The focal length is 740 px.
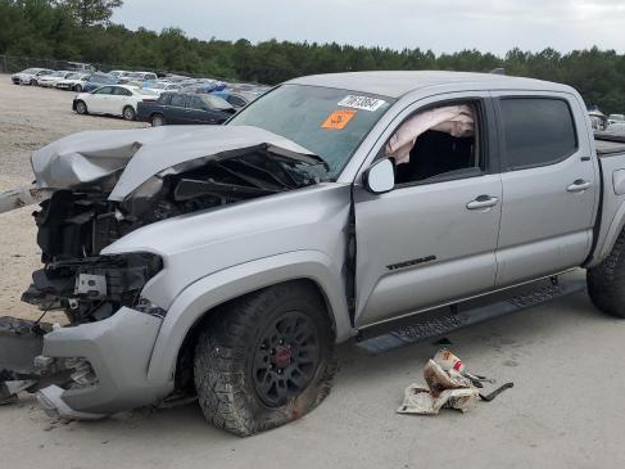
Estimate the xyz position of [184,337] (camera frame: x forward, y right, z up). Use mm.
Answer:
(3490, -600, -481)

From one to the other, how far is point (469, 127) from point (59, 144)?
245 centimetres

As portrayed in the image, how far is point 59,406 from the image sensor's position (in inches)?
142

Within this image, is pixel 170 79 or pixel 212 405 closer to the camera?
pixel 212 405

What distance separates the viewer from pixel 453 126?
467cm

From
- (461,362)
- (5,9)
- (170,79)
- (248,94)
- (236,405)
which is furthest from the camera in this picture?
(5,9)

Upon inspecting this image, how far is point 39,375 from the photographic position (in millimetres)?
4108

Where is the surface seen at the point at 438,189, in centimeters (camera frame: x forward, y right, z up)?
(437, 75, 27)

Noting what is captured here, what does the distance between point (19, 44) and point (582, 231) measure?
278ft

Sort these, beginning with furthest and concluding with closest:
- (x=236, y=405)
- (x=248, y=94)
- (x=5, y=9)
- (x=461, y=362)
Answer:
(x=5, y=9)
(x=248, y=94)
(x=461, y=362)
(x=236, y=405)

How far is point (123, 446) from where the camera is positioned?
3.74 meters

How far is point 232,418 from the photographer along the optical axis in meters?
3.70

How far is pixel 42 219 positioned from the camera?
4.20 meters

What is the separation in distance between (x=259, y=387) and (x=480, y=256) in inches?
66.9

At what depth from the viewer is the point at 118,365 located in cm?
341

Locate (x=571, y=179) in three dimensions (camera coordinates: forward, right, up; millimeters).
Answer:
(5084, 1803, 385)

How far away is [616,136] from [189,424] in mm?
4780

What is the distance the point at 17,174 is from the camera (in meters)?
12.5

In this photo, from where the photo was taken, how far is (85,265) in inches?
142

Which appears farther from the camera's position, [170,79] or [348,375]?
[170,79]

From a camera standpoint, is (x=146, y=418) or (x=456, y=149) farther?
(x=456, y=149)

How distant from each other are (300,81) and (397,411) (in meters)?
2.39

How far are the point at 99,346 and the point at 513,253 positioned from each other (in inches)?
108
